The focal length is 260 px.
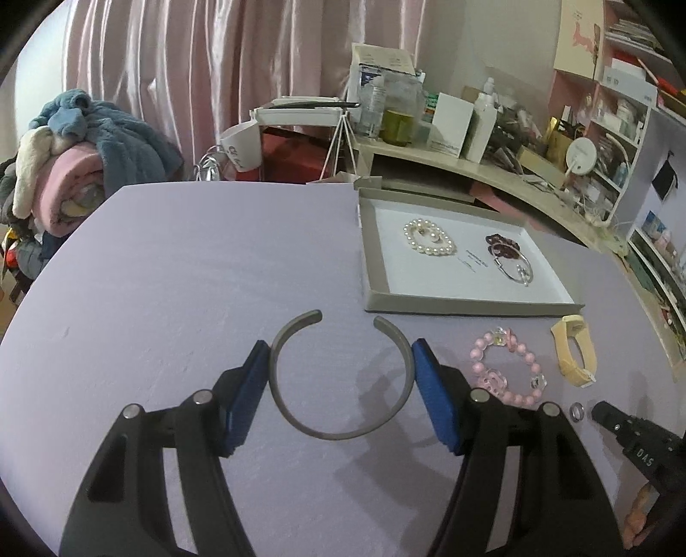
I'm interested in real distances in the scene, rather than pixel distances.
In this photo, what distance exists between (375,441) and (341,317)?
0.11m

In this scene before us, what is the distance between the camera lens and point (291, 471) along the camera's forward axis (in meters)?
0.13

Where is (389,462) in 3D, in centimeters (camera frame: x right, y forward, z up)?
(3.1, 14.2, -12.1)

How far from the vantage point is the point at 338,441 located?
151 millimetres

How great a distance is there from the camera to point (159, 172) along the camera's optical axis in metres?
0.77

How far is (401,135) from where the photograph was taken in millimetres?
630

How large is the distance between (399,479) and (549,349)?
213mm

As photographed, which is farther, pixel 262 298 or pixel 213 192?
pixel 213 192

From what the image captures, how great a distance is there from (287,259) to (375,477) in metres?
0.21

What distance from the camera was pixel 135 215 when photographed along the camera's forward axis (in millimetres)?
302

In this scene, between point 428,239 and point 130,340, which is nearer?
point 130,340

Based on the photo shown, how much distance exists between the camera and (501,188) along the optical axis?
62.1 cm

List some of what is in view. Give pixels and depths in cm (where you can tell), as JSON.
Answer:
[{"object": "cluttered desk shelf", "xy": [472, 159], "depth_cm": 71.1}, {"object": "yellow watch band", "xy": [577, 351]}, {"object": "lilac table", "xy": [172, 266], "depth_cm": 24.1}, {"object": "grey open cuff bangle", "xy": [339, 433]}, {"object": "pink bead bracelet", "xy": [510, 369]}, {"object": "small silver ring", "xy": [576, 411]}]

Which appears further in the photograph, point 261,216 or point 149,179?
point 149,179

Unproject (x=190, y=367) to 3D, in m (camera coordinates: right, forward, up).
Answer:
(-0.117, 0.171, -0.067)

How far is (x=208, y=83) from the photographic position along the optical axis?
26.78 inches

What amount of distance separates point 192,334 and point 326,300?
122mm

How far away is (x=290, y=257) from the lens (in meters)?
0.27
